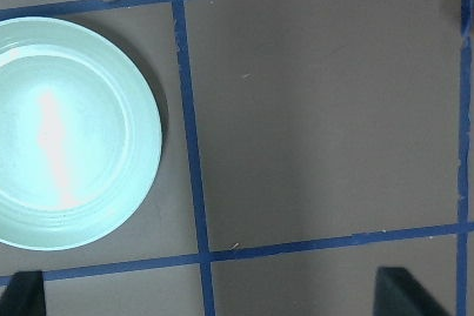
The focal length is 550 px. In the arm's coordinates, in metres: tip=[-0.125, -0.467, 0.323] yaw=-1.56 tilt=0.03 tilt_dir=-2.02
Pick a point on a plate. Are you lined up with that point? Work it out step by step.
Plate: at (40, 134)
Where the gripper would land: (179, 110)
Offset right in the image ≈ -0.120 m
Offset up in the image ≈ -0.017 m
Image right, in the arm's axes = (cos(yaw), sin(yaw)) = (cos(-1.56), sin(-1.56)) = (0.011, -1.000)
Image up, in the arm's axes = (-sin(yaw), cos(yaw)) = (1.000, 0.011)
Move = offset right × image right + offset up × image up = -0.120 × (0.011, -1.000) + (-0.017) × (1.000, 0.011) = (-0.018, 0.120) m
Goal = tip + move = (-0.125, -0.467) + (-0.018, 0.120) = (-0.143, -0.347) m
Distance to move = √((-0.018)² + 0.120²) = 0.121 m
Lined up (within 0.02 m)? 0.121 ≥ 0.02, so no
